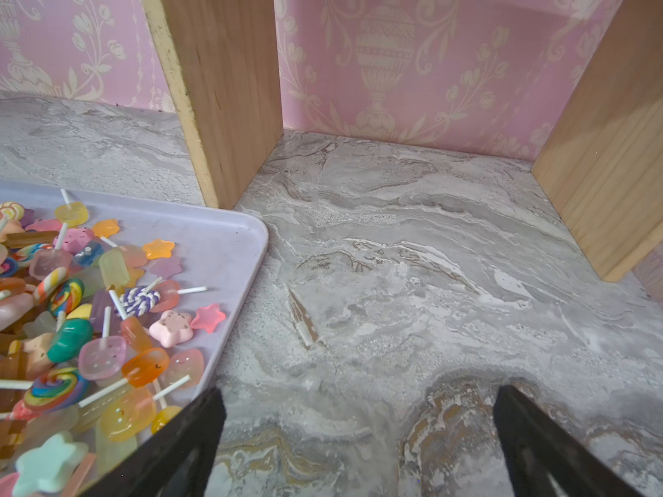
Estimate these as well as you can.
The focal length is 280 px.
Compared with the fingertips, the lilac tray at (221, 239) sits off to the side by 124 millimetres left.
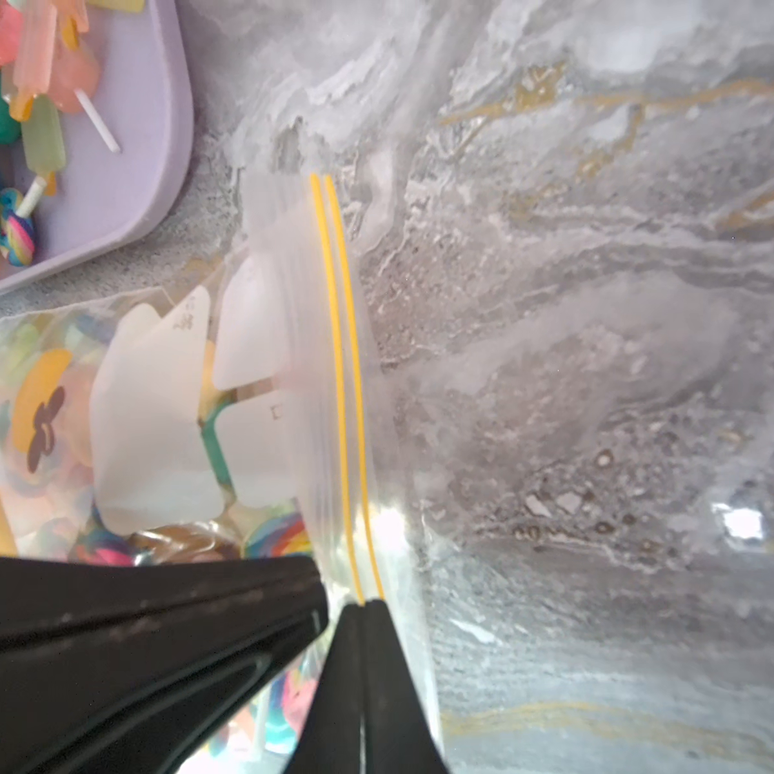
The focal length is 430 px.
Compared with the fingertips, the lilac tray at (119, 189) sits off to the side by 81 millimetres left.
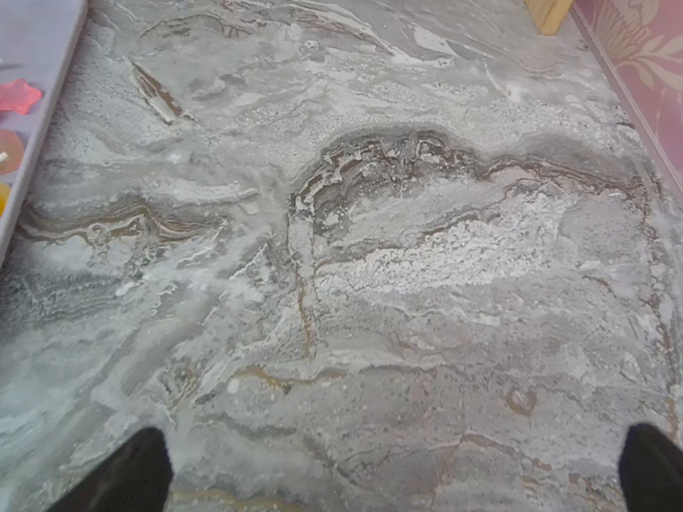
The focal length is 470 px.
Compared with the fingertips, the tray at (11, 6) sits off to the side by 226 millimetres left.
